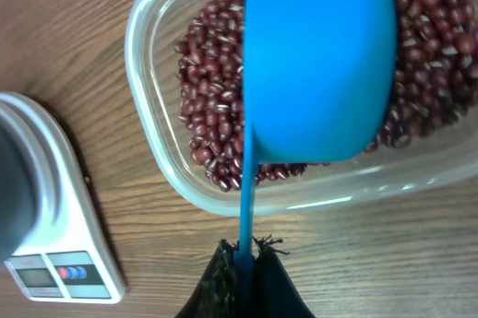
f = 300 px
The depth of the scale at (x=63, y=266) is 295mm.
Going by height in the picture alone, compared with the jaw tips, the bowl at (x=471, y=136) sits higher.
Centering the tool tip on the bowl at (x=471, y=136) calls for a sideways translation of 80mm to the right.
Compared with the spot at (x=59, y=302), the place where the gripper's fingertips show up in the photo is higher.
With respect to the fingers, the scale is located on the left.
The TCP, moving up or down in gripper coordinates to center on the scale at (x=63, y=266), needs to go 157mm down.
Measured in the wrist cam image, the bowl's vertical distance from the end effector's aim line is 30mm up.
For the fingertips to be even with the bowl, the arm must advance 30mm.
